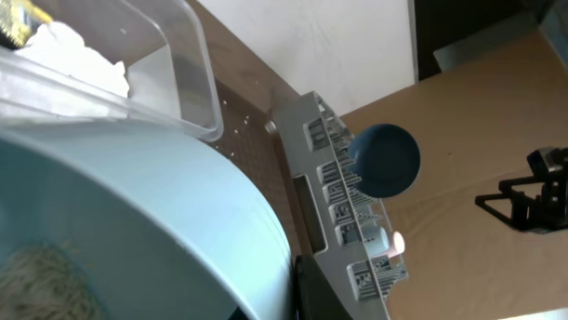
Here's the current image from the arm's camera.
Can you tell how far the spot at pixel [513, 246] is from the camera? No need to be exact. 36 inches, roughly.
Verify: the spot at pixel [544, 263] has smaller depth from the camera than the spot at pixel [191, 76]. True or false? False
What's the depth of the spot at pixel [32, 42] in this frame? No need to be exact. The camera is 7 inches from the spot at pixel [32, 42].
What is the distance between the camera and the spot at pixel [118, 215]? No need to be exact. Roughly 4 inches from the viewpoint.
